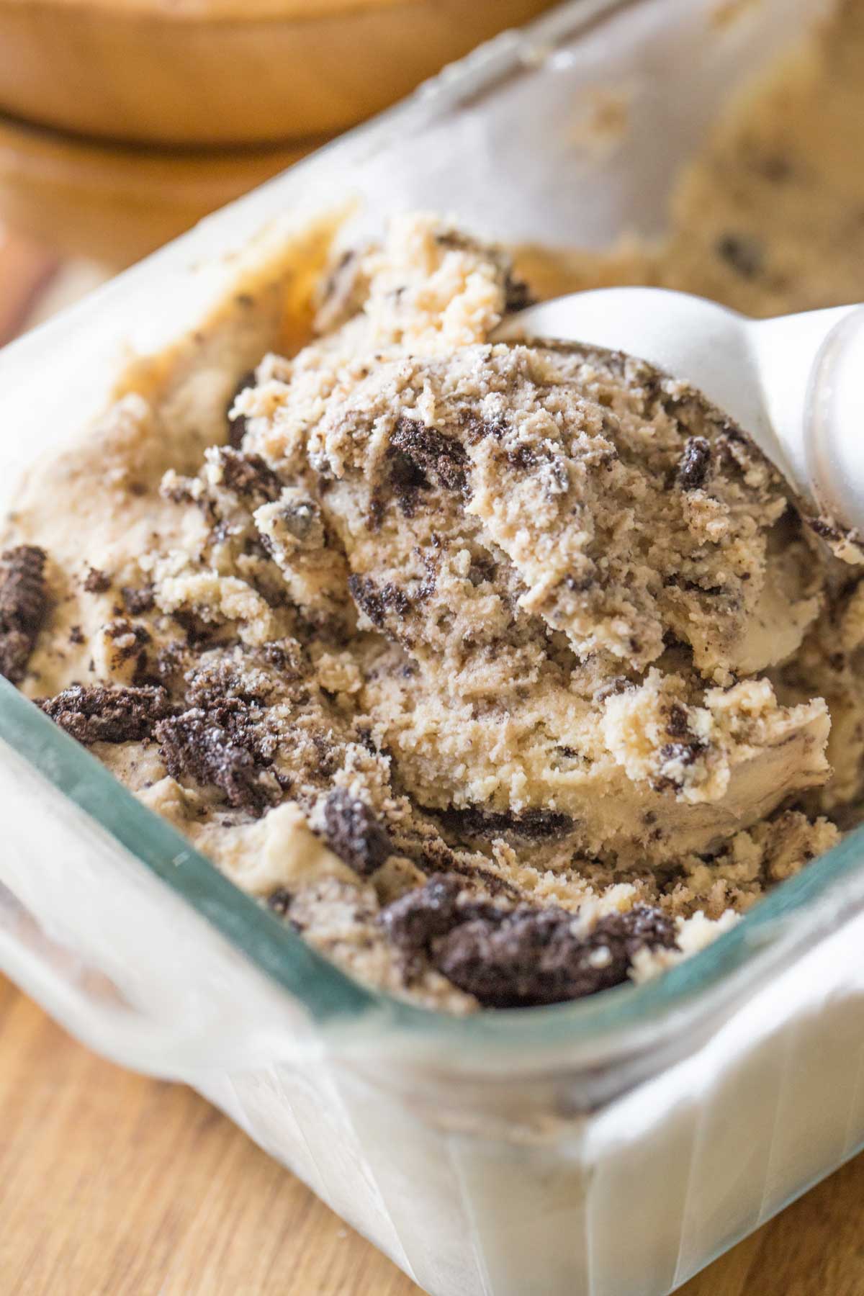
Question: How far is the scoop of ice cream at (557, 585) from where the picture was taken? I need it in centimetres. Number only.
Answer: 18.8

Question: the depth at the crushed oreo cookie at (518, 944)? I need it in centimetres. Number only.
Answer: 17.1

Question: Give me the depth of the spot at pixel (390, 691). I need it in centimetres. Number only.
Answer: 20.2

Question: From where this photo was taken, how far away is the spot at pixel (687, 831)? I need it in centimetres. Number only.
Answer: 19.6

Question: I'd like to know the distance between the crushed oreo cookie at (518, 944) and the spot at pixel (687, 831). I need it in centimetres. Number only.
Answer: 3.2

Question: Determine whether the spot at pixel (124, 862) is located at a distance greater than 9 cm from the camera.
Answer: yes

